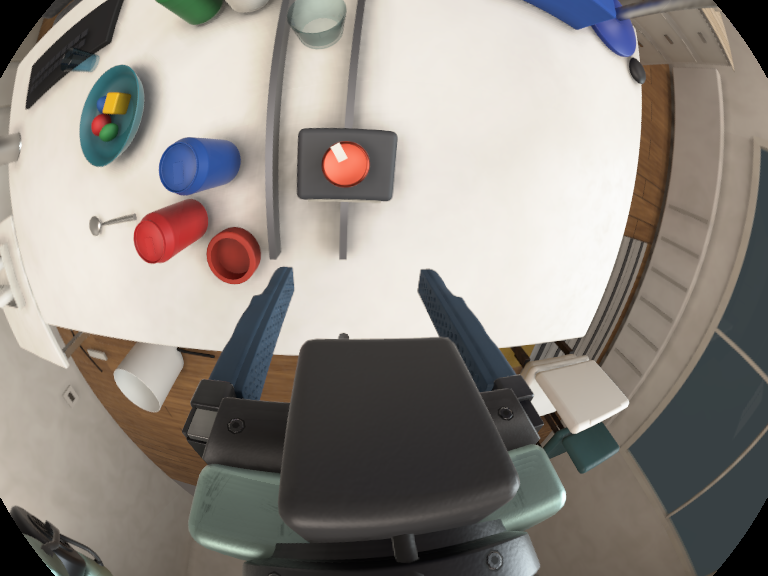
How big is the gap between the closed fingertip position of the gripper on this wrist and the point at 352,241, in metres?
0.224

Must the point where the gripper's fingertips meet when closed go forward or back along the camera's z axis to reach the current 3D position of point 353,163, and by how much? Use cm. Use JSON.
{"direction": "forward", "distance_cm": 8.7}

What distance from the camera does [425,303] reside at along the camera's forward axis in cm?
15.6

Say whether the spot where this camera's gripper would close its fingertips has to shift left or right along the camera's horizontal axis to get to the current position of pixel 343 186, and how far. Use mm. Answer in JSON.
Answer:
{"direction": "left", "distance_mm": 26}

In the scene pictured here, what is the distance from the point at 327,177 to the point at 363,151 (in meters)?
0.047

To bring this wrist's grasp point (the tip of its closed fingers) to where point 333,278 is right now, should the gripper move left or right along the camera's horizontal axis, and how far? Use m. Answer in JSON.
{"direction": "left", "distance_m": 0.061}

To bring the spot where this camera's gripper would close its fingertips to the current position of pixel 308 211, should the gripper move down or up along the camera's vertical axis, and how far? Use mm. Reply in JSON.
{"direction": "up", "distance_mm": 103}

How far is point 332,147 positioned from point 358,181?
0.047 m

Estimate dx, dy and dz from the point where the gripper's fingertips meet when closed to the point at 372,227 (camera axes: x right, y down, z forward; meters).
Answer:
(0.001, -0.082, 0.207)

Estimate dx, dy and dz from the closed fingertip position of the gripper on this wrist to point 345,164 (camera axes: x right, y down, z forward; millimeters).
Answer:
(-23, -124, 86)

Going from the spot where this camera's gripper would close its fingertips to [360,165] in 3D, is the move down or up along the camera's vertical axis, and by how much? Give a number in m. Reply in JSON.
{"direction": "up", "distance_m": 0.123}

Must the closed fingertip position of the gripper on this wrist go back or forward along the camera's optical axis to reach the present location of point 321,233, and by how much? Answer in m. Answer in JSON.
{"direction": "forward", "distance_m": 0.201}

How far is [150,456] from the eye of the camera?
6.637 ft

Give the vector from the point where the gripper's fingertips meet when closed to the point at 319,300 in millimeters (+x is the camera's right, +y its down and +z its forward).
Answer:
(-87, 26, 251)

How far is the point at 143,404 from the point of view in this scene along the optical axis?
3.429ft

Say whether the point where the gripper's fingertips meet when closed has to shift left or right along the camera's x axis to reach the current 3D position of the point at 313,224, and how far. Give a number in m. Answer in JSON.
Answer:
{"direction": "left", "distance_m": 0.084}

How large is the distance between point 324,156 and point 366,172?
0.048m

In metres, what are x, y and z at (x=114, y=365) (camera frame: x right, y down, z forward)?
(-2.244, 0.645, 1.296)

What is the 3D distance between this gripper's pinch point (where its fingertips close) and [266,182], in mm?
227

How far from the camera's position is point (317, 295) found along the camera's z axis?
414 mm
